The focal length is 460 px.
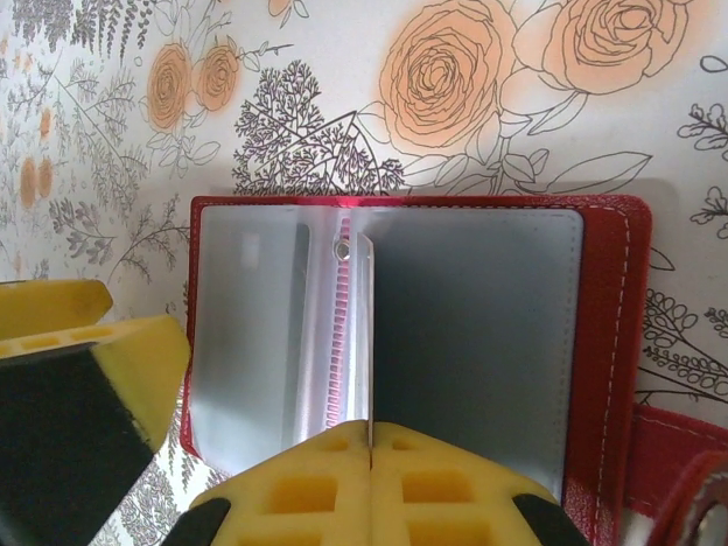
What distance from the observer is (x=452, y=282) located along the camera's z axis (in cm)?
10.7

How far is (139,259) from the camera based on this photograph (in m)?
0.228

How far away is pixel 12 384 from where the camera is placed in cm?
9.9

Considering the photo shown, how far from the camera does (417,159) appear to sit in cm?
12.4

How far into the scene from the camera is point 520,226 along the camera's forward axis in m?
0.098

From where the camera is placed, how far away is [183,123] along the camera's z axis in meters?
0.201

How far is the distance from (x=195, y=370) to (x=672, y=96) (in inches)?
6.81

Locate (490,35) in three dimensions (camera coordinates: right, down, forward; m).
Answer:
(0.031, -0.058, 0.110)

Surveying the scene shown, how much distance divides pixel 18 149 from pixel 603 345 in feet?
1.449

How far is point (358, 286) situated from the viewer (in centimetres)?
12.7

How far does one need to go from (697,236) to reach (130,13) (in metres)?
0.270

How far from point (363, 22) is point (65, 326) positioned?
7.27 inches

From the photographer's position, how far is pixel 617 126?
93mm

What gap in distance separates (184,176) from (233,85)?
48 millimetres

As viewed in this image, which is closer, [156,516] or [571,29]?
[571,29]

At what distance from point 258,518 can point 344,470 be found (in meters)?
0.016

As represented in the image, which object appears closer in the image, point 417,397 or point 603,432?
point 603,432

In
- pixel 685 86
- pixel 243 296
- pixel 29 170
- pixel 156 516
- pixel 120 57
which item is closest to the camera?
pixel 685 86

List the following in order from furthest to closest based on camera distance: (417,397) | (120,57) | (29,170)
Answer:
(29,170) → (120,57) → (417,397)

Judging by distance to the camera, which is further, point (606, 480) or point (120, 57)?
point (120, 57)

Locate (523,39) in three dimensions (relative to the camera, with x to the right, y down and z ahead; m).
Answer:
(0.037, -0.055, 0.105)

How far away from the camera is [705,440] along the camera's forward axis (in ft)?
0.272

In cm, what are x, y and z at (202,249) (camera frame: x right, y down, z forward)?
(-6.2, -0.9, 17.5)
